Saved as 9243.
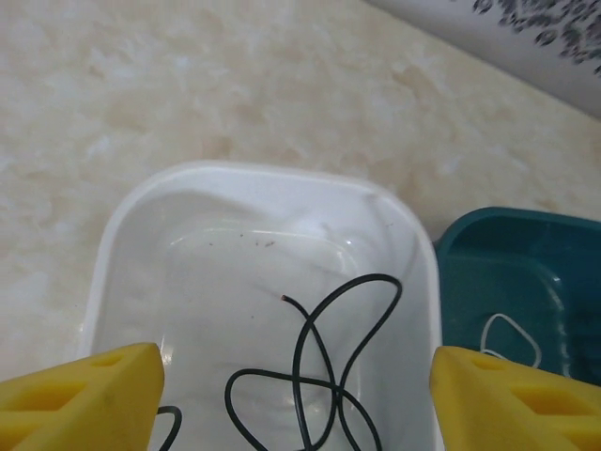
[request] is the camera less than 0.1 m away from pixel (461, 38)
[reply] no
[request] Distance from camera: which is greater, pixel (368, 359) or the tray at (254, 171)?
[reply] pixel (368, 359)
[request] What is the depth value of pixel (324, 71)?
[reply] 0.290 m
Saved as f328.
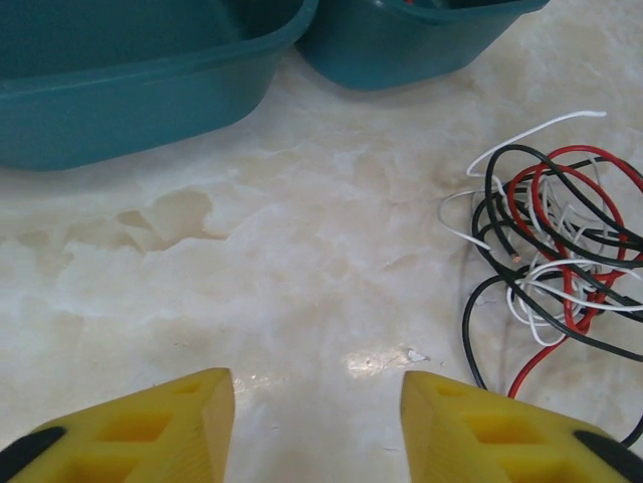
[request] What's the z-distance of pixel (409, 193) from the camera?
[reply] 0.221 m
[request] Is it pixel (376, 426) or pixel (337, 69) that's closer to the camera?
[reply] pixel (376, 426)
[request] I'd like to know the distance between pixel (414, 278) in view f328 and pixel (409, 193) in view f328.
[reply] 0.049 m
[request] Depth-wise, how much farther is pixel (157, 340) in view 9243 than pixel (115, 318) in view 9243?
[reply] 0.040 m
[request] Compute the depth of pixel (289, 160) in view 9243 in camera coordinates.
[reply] 0.265 m
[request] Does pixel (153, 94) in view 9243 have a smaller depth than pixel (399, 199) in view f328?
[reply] no
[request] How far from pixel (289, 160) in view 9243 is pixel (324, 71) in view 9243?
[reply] 0.083 m
